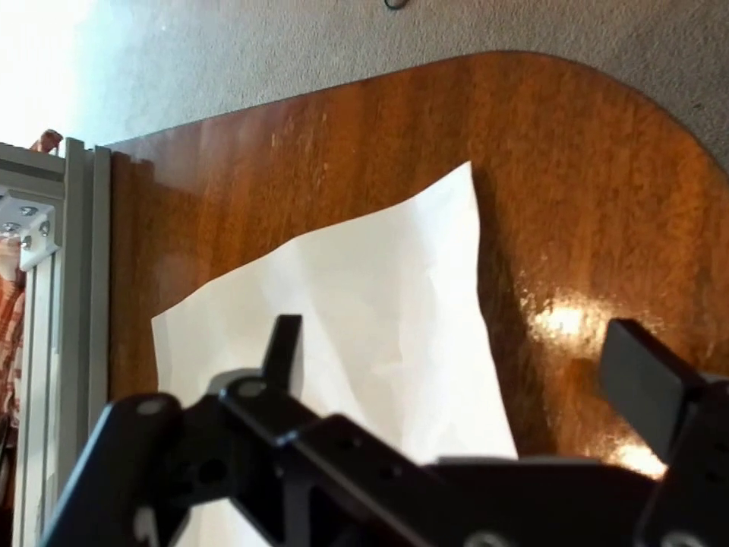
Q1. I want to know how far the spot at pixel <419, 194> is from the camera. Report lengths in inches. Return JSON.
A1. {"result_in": 10.5}

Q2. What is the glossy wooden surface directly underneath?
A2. The white paper

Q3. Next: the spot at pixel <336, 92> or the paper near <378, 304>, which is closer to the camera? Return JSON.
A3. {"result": "paper near <378, 304>"}

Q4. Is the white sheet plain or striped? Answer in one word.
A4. Plain

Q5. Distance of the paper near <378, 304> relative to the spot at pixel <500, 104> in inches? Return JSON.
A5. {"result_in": 4.2}

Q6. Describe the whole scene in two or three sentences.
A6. A slightly curled white sheet of paper lies on a glossy brown wooden table with a rounded corner. Black gripper parts reach in from the bottom of the view, and a silver metal frame stands at the left. Grey carpet is visible beyond the table.

